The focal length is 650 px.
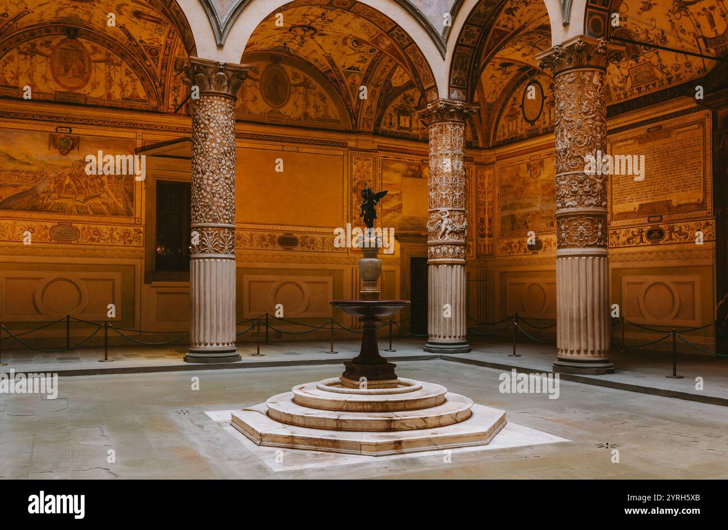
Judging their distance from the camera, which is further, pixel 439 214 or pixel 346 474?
pixel 439 214

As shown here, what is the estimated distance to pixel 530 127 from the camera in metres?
18.7

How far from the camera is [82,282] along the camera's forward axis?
1545cm

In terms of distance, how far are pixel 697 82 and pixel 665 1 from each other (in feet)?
6.08

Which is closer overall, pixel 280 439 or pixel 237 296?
pixel 280 439

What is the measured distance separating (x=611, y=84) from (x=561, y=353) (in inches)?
323

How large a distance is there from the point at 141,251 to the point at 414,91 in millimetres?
9081

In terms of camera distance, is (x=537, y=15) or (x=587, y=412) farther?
(x=537, y=15)

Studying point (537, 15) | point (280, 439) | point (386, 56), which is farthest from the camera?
point (386, 56)

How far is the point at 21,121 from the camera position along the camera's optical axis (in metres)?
15.1

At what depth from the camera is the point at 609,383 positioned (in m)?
9.97

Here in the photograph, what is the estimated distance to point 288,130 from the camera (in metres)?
17.8

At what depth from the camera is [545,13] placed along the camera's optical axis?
14.9m

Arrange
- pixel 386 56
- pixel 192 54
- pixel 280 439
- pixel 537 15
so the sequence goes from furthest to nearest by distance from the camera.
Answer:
1. pixel 386 56
2. pixel 537 15
3. pixel 192 54
4. pixel 280 439

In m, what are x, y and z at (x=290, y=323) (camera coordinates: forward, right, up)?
(17.02, -1.94, -1.53)

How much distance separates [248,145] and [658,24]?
33.7 feet

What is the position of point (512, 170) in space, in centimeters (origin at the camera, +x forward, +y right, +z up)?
(1930, 444, 281)

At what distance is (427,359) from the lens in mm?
14094

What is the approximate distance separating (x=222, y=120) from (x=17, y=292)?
6.66m

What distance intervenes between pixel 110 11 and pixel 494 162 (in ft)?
37.5

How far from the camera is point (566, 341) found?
36.3 feet

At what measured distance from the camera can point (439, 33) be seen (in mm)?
14727

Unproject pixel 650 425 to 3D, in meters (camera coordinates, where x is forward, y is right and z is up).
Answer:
(7.25, 3.21, -1.80)
